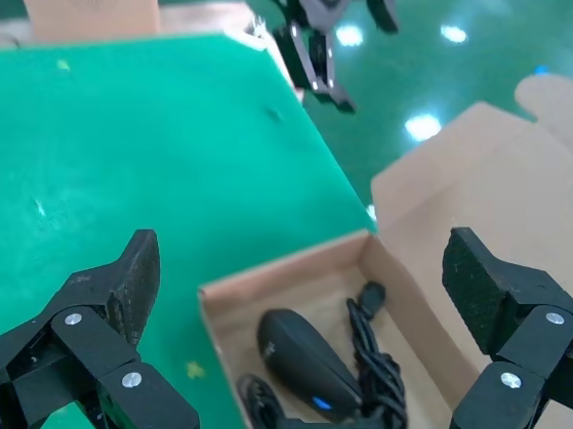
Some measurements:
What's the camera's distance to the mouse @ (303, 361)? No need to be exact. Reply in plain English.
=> Looks like 35 centimetres.
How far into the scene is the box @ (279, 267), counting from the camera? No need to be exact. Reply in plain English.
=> Estimated at 43 centimetres.
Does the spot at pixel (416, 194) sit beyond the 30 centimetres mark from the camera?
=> Yes
